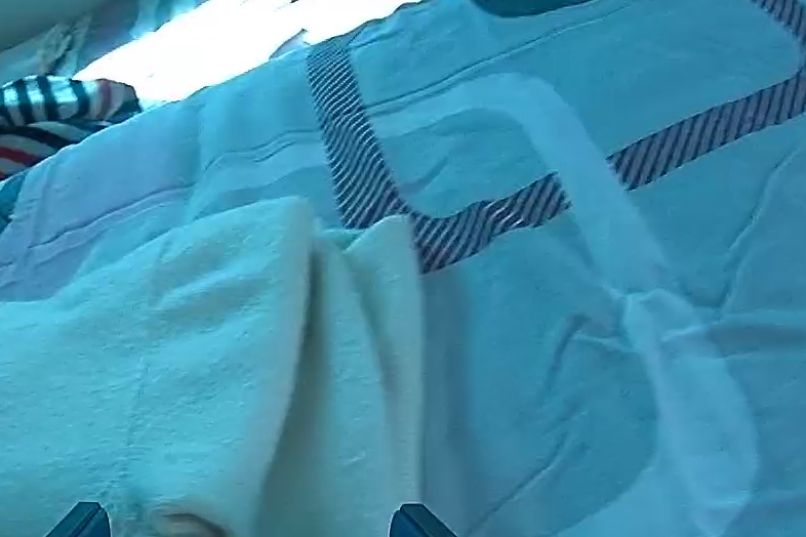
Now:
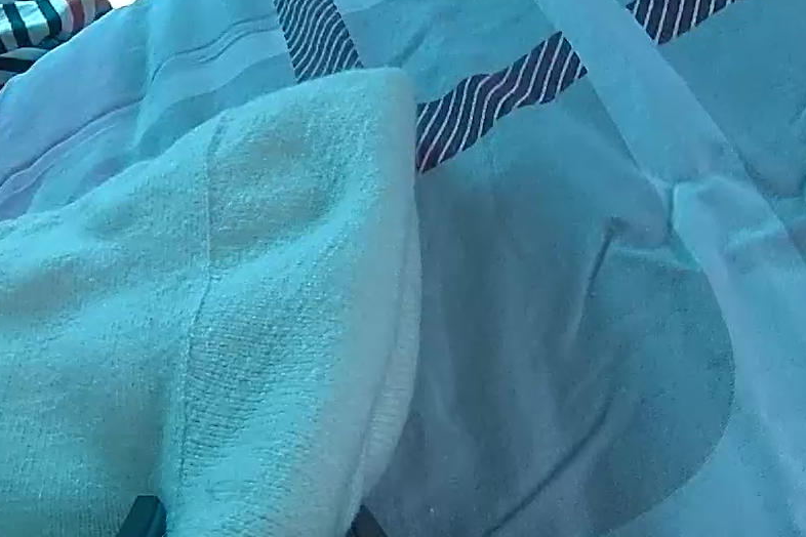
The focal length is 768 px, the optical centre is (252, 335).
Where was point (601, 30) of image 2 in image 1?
[585, 175]
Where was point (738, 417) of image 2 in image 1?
[657, 455]
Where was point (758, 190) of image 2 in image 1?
[688, 300]
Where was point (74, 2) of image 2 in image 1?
[104, 87]
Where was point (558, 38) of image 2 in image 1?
[551, 177]
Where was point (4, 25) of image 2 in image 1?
[36, 96]
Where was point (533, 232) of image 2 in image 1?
[516, 320]
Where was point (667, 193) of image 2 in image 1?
[620, 299]
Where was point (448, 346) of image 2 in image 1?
[444, 397]
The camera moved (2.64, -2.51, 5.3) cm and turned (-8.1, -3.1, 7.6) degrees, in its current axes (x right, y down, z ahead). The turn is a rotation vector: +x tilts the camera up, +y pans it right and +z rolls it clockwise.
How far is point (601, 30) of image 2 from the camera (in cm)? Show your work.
Match in image 1: (585, 175)
Lens distortion: too large to triangulate
Depth ≈ 19.5 cm
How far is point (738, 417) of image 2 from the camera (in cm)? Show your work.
Match in image 1: (657, 455)
Lens distortion: too large to triangulate
Depth ≈ 12.8 cm
